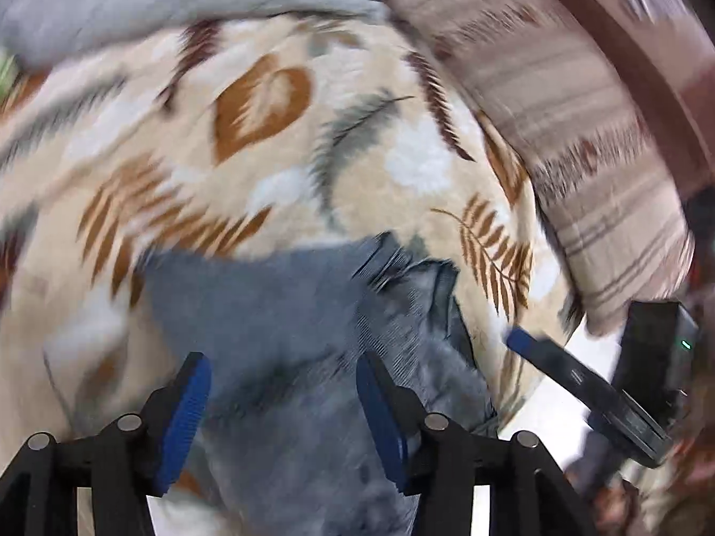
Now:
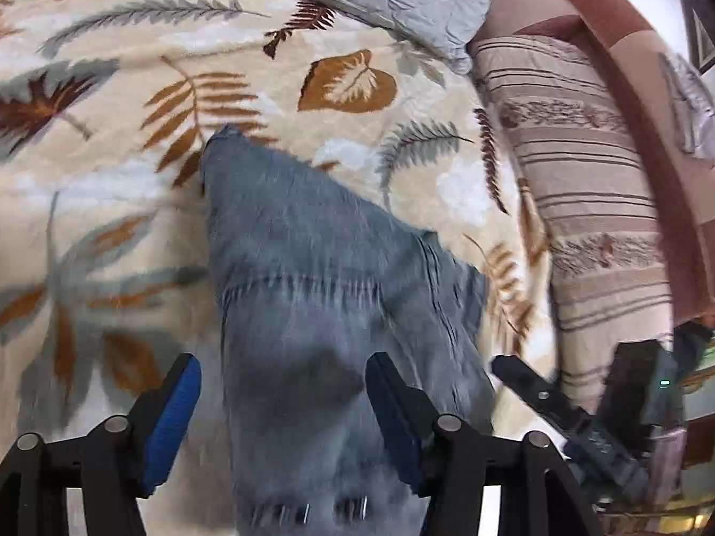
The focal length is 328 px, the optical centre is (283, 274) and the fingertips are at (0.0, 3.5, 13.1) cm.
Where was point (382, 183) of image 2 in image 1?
[323, 206]
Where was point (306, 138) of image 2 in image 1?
[234, 192]
